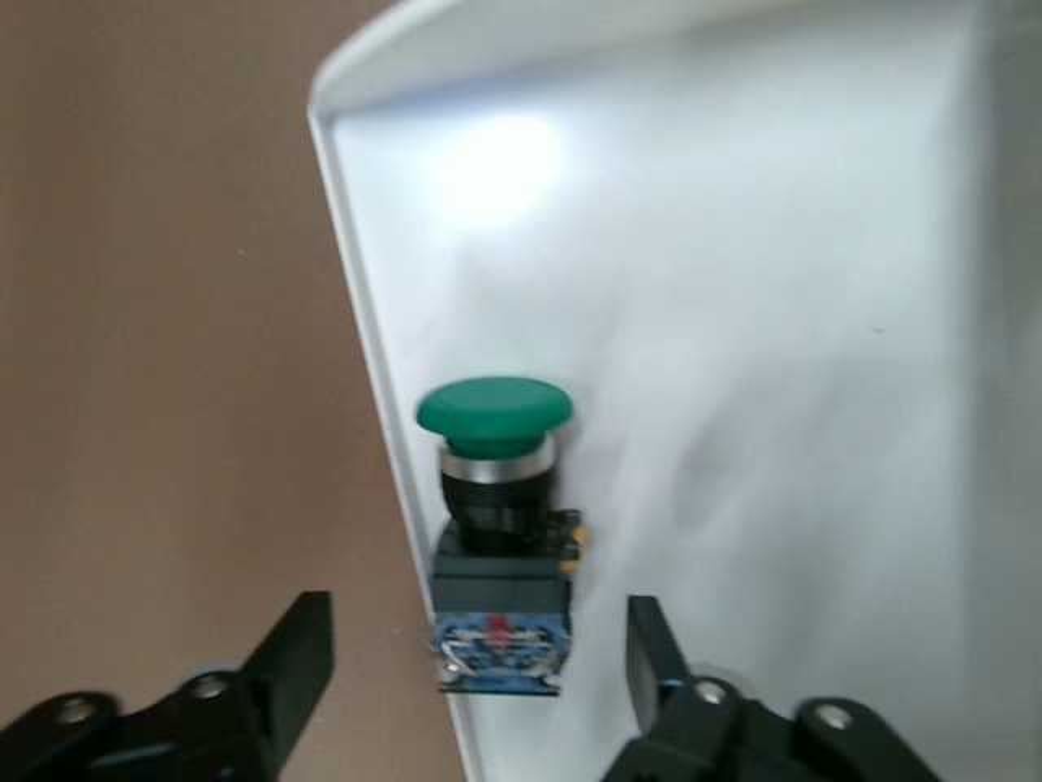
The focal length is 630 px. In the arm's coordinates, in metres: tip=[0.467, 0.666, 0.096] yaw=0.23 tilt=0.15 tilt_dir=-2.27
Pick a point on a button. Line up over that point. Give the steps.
Button: at (499, 530)
Spot straight below the gripper: (509, 539)
Error right in the image: about -0.003 m
Error up in the image: about 0.004 m
Image right, in the arm's axes = (cos(yaw), sin(yaw)) = (cos(0.23), sin(0.23)) = (0.974, 0.228)
Image up, in the arm's axes = (-sin(yaw), cos(yaw)) = (-0.228, 0.974)
Move = error right * image right + error up * image up = -0.003 * (0.974, 0.228) + 0.004 * (-0.228, 0.974) = (-0.004, 0.003) m
Target = tip + move = (0.467, 0.666) + (-0.004, 0.003) = (0.463, 0.669) m
Length of the move = sqrt((-0.004)^2 + 0.003^2) = 0.005 m
Lined up before the move (within 0.02 m)? 0.005 < 0.02, so yes
